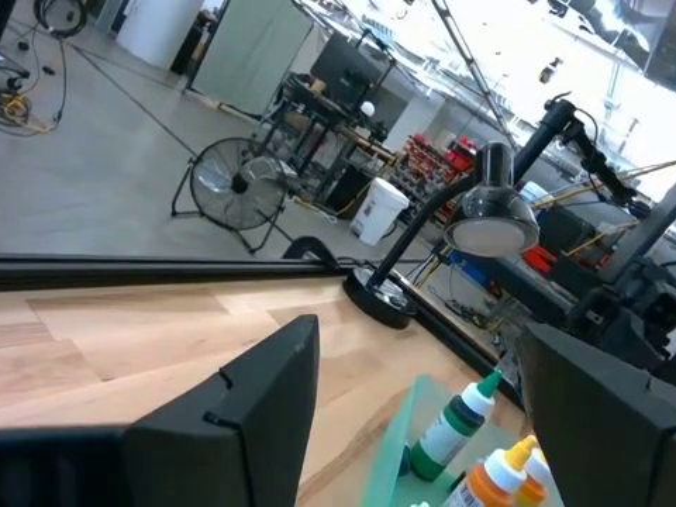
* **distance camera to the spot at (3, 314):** 1 foot
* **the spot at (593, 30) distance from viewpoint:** 11 feet
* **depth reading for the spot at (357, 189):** 12 feet
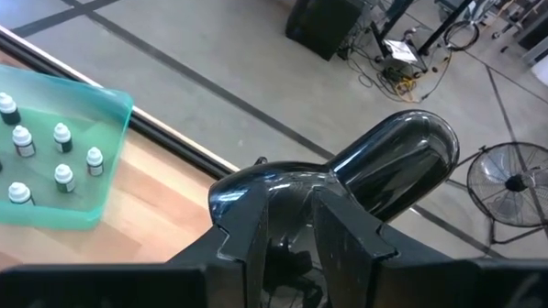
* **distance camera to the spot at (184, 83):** 6 feet
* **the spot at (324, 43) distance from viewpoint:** 8 feet
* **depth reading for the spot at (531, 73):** 17 feet
